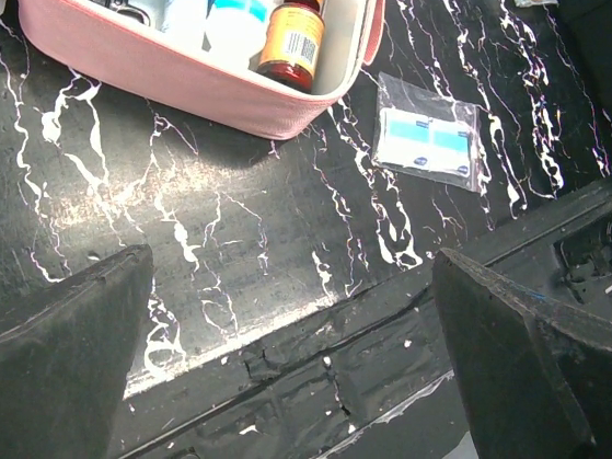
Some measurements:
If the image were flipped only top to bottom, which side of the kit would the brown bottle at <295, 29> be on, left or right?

right

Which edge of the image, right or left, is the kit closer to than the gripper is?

left

